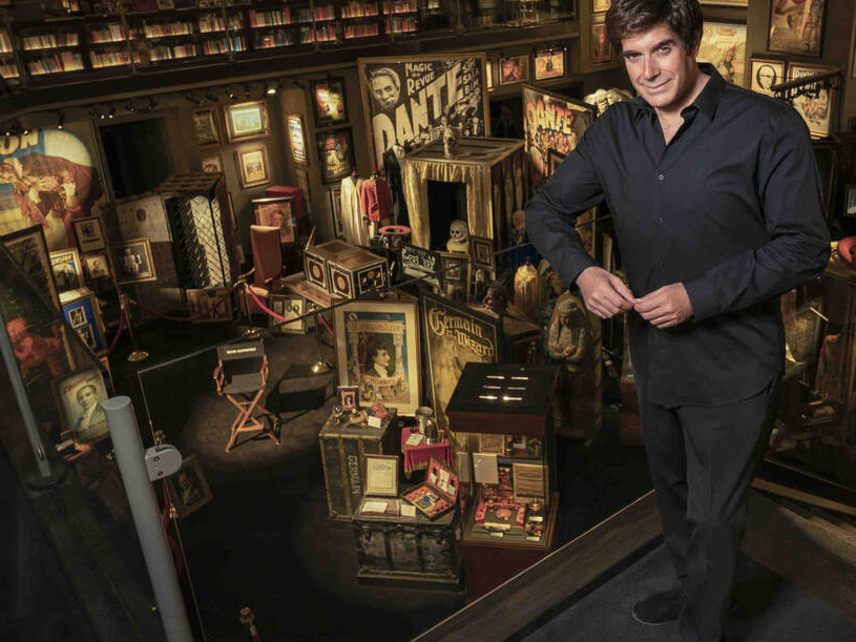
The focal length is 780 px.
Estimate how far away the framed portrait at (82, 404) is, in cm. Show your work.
Endpoints: (87, 369), (86, 442)
Actual size ≈ 23.0 cm
Size in the image = √((87 - 86)² + (442 - 369)²) = 73 px
Depth = focal length × actual size / size in the image = 780 × 23.0 / 73 = 245.8 cm
